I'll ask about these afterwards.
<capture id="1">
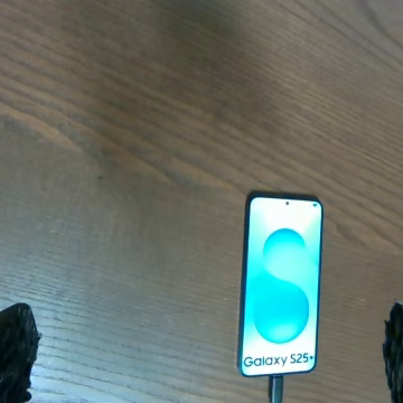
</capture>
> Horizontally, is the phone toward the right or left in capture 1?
Right.
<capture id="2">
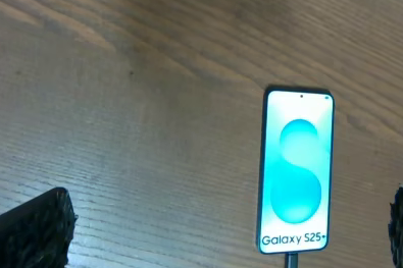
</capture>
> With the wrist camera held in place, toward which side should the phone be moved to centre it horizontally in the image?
Left.
